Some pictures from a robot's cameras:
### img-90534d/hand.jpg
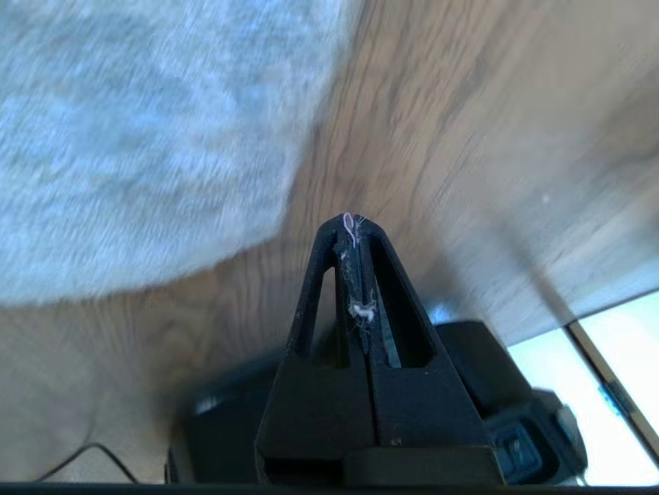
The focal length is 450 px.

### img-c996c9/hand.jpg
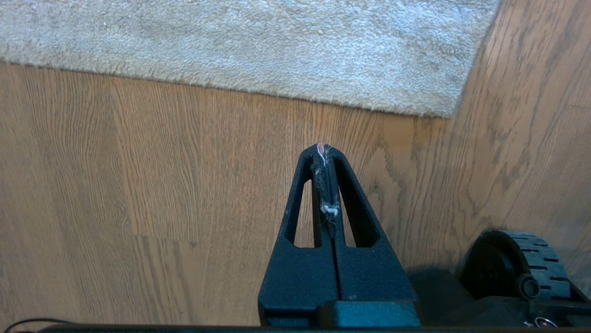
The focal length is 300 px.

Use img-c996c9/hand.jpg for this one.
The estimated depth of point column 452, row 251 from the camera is 53.8 centimetres.
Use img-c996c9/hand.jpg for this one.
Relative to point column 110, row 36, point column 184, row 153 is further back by 8.0 centimetres.
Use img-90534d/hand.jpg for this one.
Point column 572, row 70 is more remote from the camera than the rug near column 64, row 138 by 15.0 centimetres.
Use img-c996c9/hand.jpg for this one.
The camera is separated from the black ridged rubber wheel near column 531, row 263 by 40.6 centimetres.
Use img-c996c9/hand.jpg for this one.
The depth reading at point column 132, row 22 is 38.3 centimetres.
